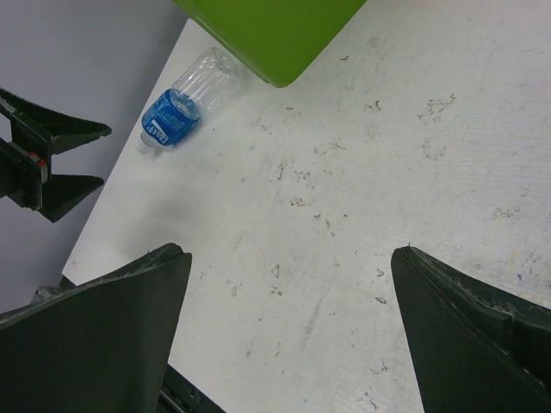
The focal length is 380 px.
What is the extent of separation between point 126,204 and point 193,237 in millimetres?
208

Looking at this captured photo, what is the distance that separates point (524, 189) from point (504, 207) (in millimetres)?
20

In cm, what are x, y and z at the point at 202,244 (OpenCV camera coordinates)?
(-9.2, 4.9, 48.7)

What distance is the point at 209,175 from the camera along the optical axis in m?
0.534

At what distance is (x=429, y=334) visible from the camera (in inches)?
4.32

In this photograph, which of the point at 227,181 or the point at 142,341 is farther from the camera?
the point at 227,181

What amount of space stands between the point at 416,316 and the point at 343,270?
232 millimetres

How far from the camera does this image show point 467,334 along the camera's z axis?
86mm

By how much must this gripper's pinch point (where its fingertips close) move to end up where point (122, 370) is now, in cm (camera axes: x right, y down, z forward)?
(-4.4, 2.3, -5.4)

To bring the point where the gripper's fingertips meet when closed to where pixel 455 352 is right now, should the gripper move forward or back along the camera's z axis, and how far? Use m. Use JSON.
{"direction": "back", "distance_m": 0.058}

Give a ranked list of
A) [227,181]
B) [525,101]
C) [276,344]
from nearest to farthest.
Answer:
[525,101]
[276,344]
[227,181]

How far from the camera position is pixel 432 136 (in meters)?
0.344

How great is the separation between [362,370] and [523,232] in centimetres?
16.7

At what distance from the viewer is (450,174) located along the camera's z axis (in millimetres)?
320

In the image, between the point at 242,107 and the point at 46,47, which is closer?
the point at 242,107

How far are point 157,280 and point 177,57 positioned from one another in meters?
0.719

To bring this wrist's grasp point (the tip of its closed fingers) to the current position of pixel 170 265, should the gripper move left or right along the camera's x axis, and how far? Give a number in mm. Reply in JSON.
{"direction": "left", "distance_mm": 42}

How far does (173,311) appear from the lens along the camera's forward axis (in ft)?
0.440

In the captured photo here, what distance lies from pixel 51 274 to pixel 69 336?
76.3 centimetres

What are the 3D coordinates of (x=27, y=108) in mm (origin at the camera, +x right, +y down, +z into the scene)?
(-259, -103, 403)

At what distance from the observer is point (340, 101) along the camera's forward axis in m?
0.435

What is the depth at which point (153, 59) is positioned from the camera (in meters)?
0.792

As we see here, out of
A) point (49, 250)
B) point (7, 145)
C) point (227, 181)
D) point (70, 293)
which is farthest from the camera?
point (49, 250)

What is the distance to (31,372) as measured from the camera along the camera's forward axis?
0.207 feet

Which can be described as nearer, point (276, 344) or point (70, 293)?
point (70, 293)

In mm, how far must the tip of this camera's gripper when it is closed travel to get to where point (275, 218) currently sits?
279

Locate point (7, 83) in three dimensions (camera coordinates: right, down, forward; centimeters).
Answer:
(-43.4, -19.9, 62.5)
